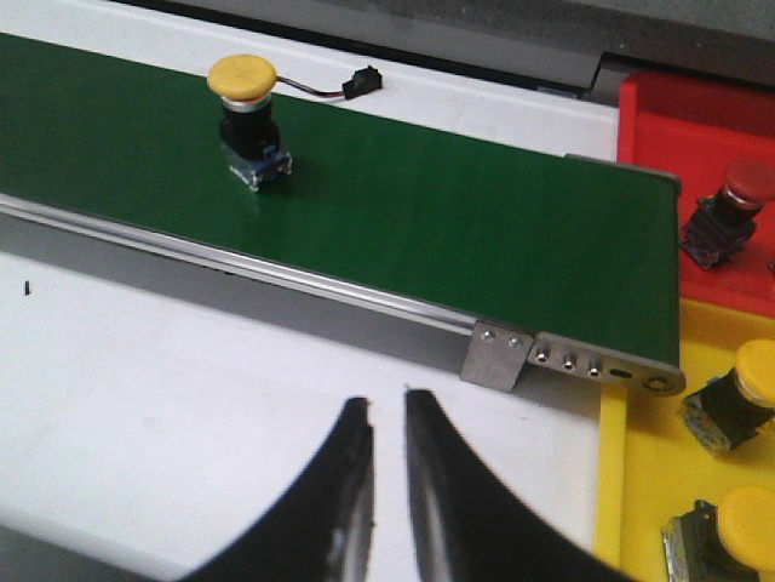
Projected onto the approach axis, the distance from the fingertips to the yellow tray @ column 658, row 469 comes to 0.195 metres.
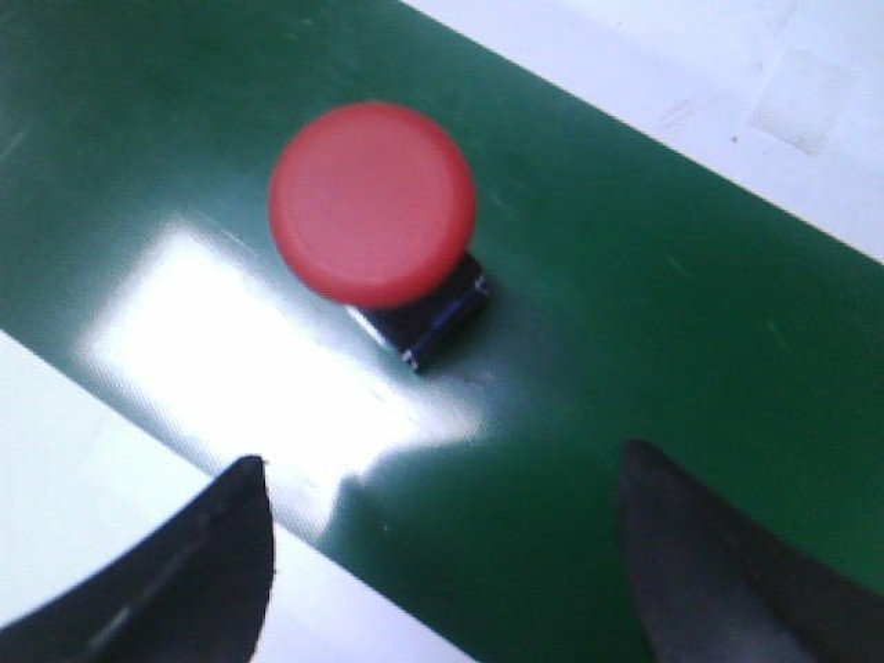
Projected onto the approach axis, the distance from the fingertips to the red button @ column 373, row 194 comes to 0.018 metres.
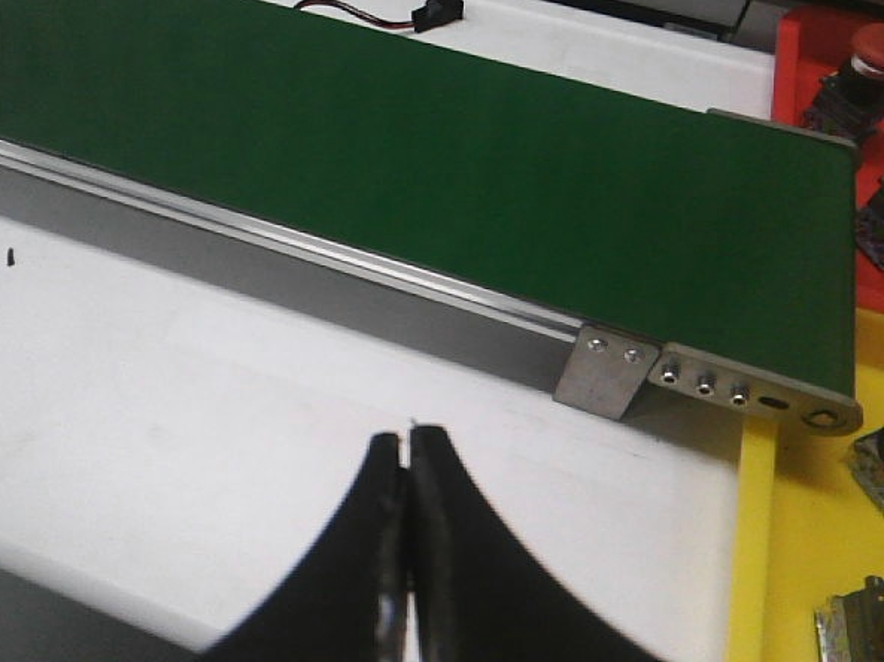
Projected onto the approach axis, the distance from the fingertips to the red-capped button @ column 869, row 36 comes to 0.344 metres.
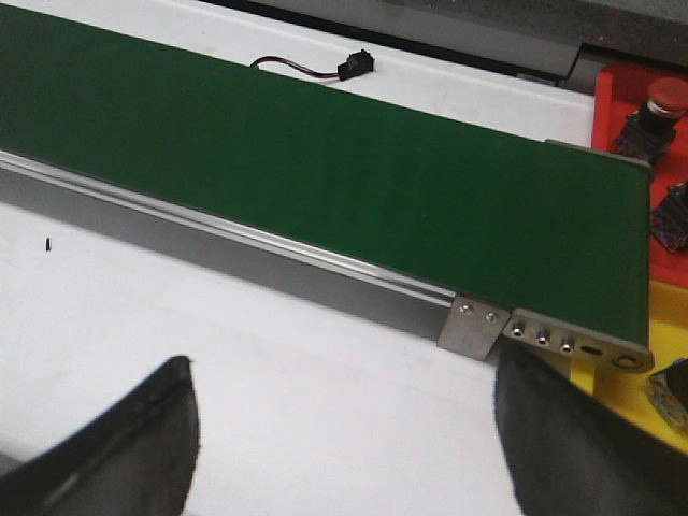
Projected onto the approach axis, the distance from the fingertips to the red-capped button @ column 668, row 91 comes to 0.339 metres.
